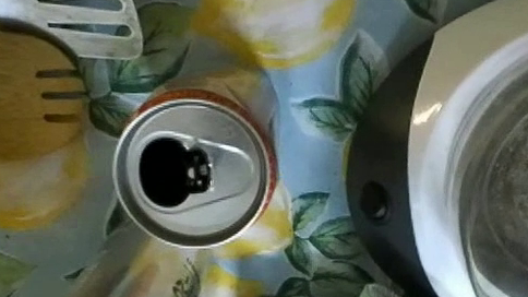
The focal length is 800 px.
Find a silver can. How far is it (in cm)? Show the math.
Position in the image: (194, 155)
Edges: (193, 79), (198, 248)
Span in the image = √((198 - 193)² + (248 - 79)²) = 169 px
True span ≈ 5.9 cm
Distance = focal length × true span / span in the image = 800 × 5.9 / 169 = 27.9 cm
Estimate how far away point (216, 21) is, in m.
0.410
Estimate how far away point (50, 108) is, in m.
0.410
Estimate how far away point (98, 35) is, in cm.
39.2
